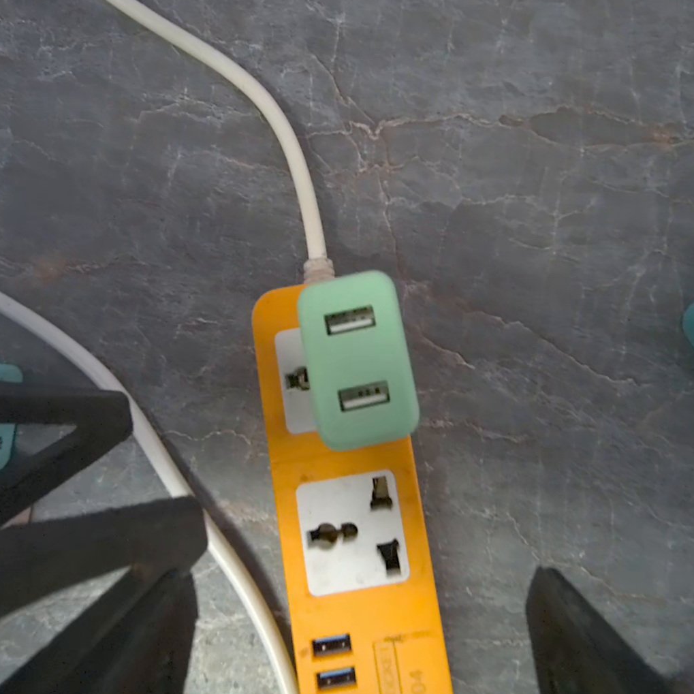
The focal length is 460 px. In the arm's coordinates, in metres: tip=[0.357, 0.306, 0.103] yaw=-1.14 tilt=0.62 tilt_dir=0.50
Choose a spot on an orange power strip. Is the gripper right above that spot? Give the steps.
Orange power strip: pixel (353, 620)
Where the gripper would land: (362, 525)
Offset right in the picture ≈ -0.003 m
Offset up in the picture ≈ -0.027 m
Picture right, in the arm's axes = (cos(yaw), sin(yaw)) = (cos(-1.14), sin(-1.14)) = (0.418, -0.909)
Picture up, in the arm's axes = (-sin(yaw), cos(yaw)) = (0.909, 0.418)
Move = offset right × picture right + offset up × picture up = -0.003 × (0.418, -0.909) + (-0.027) × (0.909, 0.418) = (-0.026, -0.009) m
Goal = tip + move = (0.357, 0.306) + (-0.026, -0.009) = (0.331, 0.297) m
Length of the move = √((-0.026)² + (-0.009)²) = 0.028 m
Lined up (within 0.02 m)? 0.028 ≥ 0.02, so no
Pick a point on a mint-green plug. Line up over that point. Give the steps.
Mint-green plug: pixel (357, 361)
Where the gripper would land: (362, 525)
Offset right in the picture ≈ 0.000 m
Offset up in the picture ≈ 0.047 m
Picture right, in the arm's axes = (cos(yaw), sin(yaw)) = (cos(-1.14), sin(-1.14)) = (0.418, -0.909)
Picture up, in the arm's axes = (-sin(yaw), cos(yaw)) = (0.909, 0.418)
Move = offset right × picture right + offset up × picture up = 0.000 × (0.418, -0.909) + 0.047 × (0.909, 0.418) = (0.043, 0.020) m
Goal = tip + move = (0.357, 0.306) + (0.043, 0.020) = (0.400, 0.326) m
Length of the move = √(0.043² + 0.020²) = 0.047 m
Lined up to begin with (within 0.02 m)? 0.047 ≥ 0.02, so no
